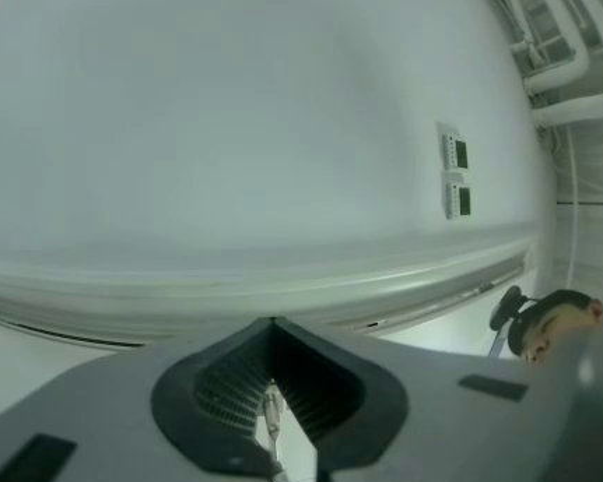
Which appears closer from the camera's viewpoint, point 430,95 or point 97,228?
point 97,228

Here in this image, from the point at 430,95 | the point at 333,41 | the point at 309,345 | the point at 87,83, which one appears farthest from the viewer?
the point at 430,95

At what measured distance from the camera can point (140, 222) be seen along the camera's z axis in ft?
0.859

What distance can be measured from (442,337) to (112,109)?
0.846 m

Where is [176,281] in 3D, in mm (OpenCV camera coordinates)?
(-186, 66, 287)

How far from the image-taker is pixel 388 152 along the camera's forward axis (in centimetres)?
37.2

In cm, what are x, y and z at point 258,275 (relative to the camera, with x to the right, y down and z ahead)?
(-6.6, 5.5, 32.4)

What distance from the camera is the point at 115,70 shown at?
0.665 feet

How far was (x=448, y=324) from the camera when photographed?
48.4cm

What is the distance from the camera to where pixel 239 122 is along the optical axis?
0.936 feet

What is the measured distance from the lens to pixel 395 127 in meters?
0.371

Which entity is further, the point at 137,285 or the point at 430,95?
the point at 430,95

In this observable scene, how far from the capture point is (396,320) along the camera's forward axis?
1.383ft

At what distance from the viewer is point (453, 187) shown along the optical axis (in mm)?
439

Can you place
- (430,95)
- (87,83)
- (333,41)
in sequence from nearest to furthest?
(87,83) < (333,41) < (430,95)

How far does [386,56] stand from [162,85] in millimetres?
455

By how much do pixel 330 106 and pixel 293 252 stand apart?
0.853ft

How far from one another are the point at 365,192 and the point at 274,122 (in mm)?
197

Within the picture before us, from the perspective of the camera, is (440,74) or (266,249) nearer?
(266,249)

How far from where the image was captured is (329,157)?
337mm

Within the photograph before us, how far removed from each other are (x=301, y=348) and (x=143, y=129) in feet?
1.174

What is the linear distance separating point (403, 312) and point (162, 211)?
1.586 feet

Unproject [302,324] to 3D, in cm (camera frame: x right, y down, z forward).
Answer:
(0.1, 4.2, 10.3)
